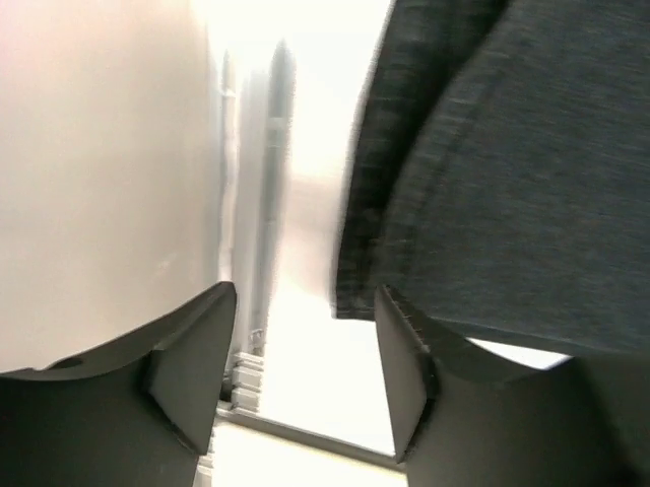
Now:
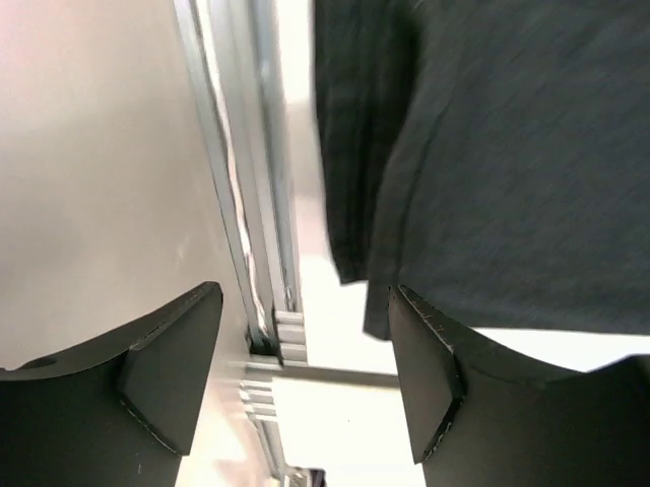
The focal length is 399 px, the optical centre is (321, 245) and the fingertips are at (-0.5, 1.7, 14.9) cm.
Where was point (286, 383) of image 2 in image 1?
[232, 430]
